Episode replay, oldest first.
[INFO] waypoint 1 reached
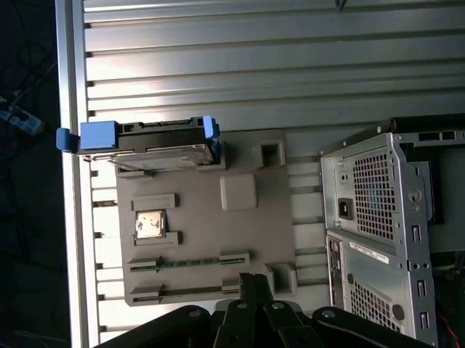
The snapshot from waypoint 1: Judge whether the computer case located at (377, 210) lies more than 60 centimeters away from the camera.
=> Nope.
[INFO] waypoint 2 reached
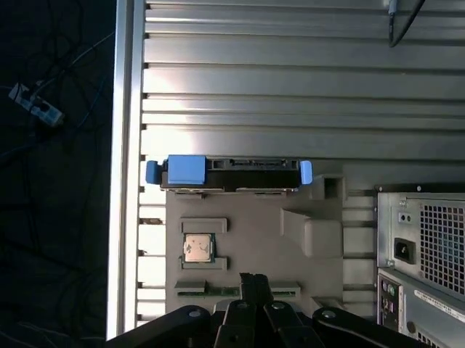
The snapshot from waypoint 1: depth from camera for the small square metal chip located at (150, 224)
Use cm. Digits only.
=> 35.4
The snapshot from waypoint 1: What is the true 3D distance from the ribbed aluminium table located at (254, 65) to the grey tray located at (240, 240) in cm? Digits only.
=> 23.0
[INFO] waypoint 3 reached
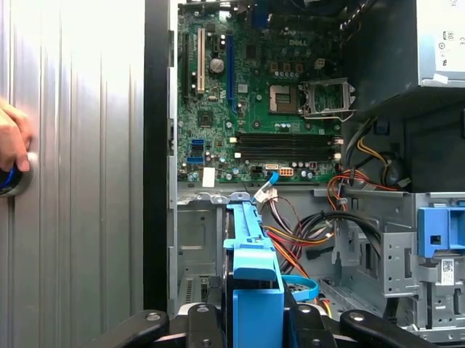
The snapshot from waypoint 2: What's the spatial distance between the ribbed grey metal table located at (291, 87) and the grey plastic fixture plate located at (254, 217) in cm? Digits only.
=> 17.4
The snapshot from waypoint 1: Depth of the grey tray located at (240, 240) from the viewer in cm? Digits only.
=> 36.4
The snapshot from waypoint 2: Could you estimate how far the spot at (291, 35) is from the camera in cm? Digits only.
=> 37.2
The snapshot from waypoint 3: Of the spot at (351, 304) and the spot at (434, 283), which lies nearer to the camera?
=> spot at (434, 283)
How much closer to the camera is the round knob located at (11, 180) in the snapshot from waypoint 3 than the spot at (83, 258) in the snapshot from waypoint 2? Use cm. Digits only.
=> 79.7
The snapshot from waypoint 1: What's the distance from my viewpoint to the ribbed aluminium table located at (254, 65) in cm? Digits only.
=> 38.0
